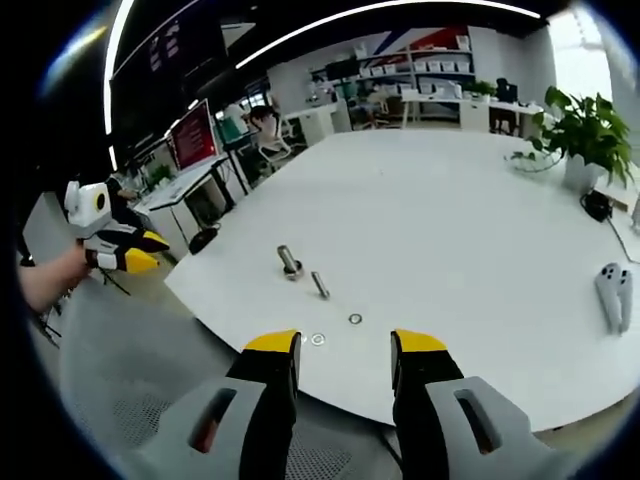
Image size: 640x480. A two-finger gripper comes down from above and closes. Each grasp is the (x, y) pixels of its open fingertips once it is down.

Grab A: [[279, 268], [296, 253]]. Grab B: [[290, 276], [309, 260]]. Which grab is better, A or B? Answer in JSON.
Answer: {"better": "A", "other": "misses"}

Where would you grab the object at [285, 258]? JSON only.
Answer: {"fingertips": [[280, 268], [297, 254]]}

